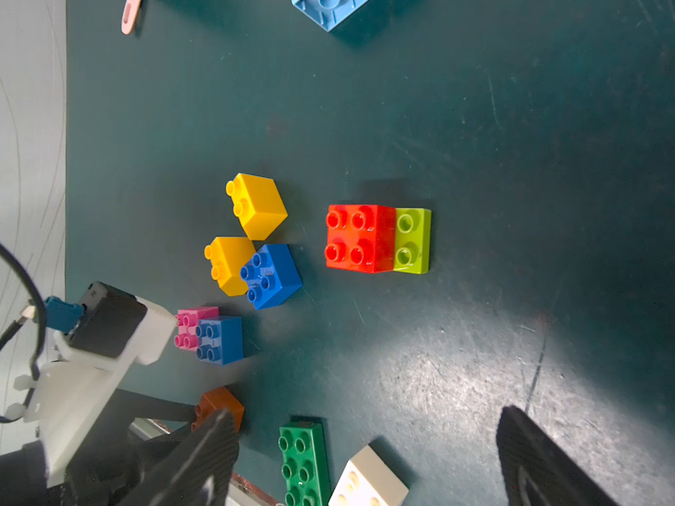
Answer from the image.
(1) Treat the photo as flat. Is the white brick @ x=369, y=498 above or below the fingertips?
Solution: below
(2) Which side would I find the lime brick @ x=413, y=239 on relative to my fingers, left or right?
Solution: right
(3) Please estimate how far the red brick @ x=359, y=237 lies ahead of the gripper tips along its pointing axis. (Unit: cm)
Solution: 9.7 cm
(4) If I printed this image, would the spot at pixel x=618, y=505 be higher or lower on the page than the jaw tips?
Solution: lower
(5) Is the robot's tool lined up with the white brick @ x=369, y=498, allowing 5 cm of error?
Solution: nope
